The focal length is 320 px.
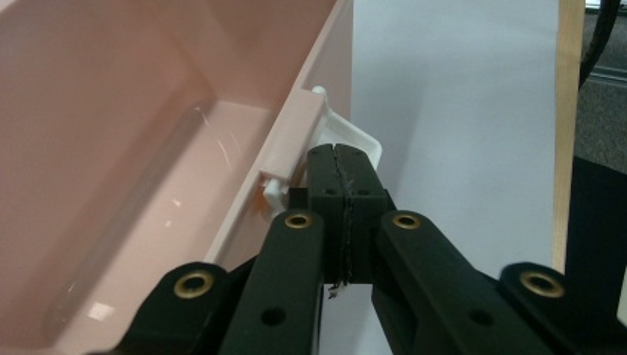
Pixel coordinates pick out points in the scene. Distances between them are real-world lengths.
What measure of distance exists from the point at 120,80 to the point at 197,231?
0.379 feet

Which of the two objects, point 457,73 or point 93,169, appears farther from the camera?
point 457,73

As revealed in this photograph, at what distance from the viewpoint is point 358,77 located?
28.0 cm

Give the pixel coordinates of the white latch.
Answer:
(348,129)

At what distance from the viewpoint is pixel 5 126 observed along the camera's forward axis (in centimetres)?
16.2

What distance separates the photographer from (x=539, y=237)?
7.78 inches

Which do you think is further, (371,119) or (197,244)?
(371,119)

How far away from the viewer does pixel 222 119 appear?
270mm

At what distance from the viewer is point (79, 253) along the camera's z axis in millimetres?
214

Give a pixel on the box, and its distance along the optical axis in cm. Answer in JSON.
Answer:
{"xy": [110, 148], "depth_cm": 22.1}

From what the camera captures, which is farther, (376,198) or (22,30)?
(22,30)

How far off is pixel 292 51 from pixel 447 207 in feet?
0.479

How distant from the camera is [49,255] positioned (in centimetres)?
19.8

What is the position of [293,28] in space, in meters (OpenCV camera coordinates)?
(-0.012, -0.092, 0.197)

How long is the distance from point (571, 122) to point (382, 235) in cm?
25.4

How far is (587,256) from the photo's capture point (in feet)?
0.944

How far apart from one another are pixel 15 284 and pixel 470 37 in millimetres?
383

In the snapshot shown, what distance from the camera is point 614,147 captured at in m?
0.998

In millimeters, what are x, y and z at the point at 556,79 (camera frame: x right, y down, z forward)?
(198, -80, 259)
